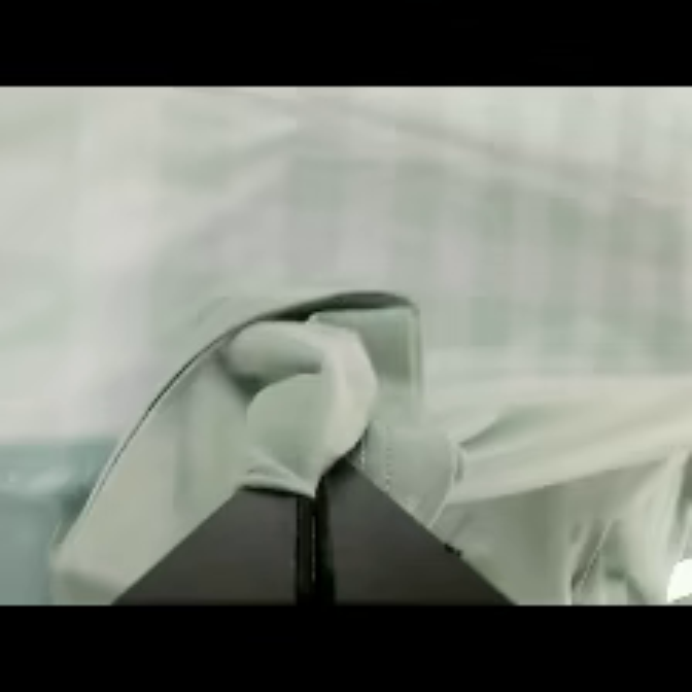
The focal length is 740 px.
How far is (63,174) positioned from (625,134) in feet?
1.51

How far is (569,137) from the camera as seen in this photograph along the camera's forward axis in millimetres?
561

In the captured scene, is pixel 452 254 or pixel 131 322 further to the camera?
pixel 452 254

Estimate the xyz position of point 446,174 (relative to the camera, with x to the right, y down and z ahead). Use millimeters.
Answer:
(81, -120, 486)

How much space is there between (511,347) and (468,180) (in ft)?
0.40

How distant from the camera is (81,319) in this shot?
0.35m

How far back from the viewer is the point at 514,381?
21.18 inches

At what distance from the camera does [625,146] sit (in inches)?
23.79

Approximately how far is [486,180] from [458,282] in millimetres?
75

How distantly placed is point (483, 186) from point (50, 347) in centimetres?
30.9

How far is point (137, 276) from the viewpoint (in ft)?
1.19

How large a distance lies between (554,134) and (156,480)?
38.8 cm

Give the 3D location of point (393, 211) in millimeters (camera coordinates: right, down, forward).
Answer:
(44, -91, 460)

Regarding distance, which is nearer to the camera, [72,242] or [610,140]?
[72,242]

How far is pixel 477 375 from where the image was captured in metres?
0.51

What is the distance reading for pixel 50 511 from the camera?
0.34 meters

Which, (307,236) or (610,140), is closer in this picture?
(307,236)

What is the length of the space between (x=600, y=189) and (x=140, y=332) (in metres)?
0.40

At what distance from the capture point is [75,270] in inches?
13.62

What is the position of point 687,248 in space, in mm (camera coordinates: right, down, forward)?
(330, -99, 672)

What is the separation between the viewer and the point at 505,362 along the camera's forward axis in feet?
1.74
